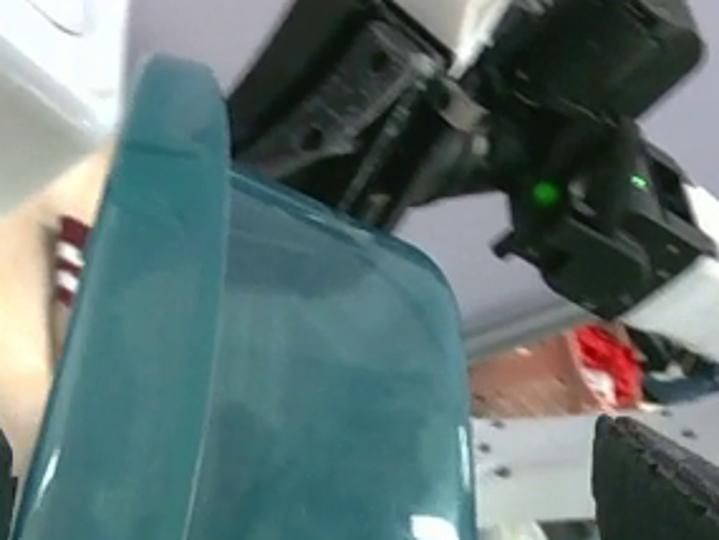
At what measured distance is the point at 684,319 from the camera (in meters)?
0.45

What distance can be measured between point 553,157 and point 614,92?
0.121ft

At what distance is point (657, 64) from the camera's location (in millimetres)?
383

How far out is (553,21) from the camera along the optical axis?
0.38 metres

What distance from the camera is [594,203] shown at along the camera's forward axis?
0.41 metres

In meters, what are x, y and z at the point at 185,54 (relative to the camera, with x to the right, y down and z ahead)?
(-0.133, -0.163, 0.750)

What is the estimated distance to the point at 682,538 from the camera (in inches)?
4.50

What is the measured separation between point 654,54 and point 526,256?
99 millimetres

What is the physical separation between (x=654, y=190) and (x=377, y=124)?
158 mm

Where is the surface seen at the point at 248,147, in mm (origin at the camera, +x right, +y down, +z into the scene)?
(-37, -41, 330)

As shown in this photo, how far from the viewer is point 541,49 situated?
1.253 feet

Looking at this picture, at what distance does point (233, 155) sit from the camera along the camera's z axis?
0.33 metres

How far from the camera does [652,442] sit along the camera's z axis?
0.13 metres

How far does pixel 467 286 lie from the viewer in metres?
0.94

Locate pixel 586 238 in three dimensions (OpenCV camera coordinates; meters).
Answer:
(0.092, -0.012, 0.409)
